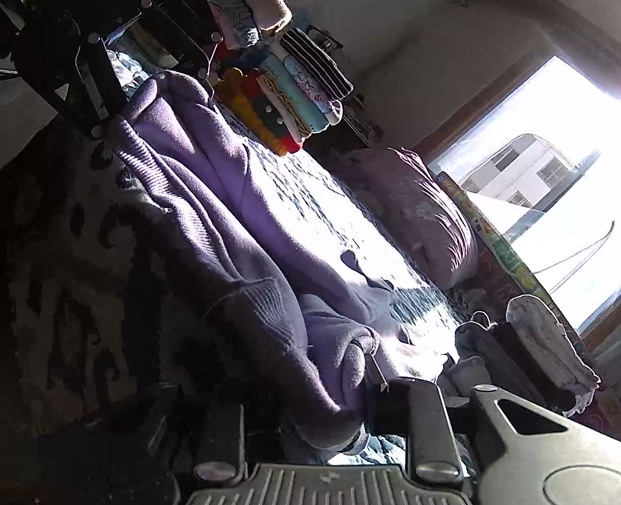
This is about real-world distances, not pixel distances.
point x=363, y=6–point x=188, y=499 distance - 9 ft
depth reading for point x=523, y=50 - 6 ft
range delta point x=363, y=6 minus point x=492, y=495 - 7 ft
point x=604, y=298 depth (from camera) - 5 ft
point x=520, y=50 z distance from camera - 6 ft
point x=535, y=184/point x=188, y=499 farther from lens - point x=535, y=184
